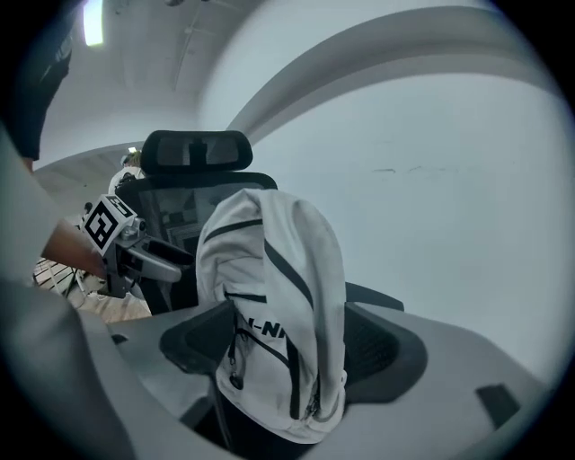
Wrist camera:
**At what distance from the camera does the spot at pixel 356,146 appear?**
416 mm.

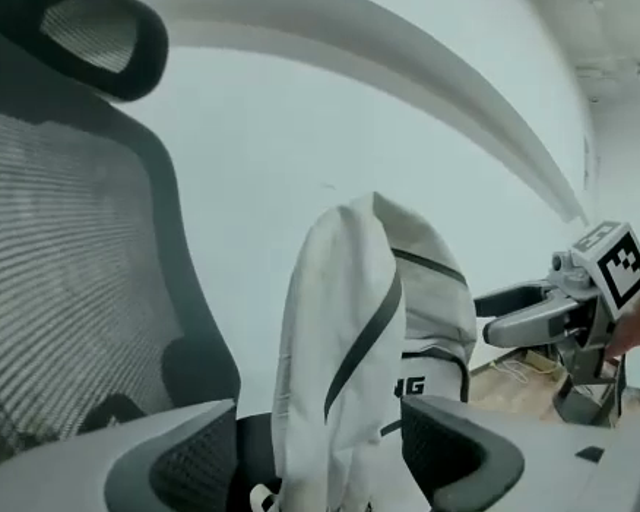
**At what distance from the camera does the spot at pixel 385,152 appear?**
655 mm.

